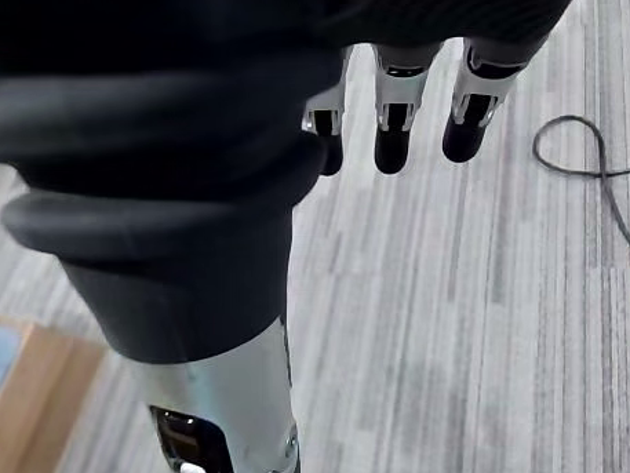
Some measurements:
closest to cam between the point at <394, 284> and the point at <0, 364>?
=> The point at <394, 284> is closest.
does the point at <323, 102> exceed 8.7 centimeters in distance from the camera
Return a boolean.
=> true
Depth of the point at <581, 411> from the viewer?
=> It's roughly 52.1 centimeters from the lens.
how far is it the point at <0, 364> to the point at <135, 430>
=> Approximately 34.9 centimeters.
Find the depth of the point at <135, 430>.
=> Somewhere near 99.2 centimeters.
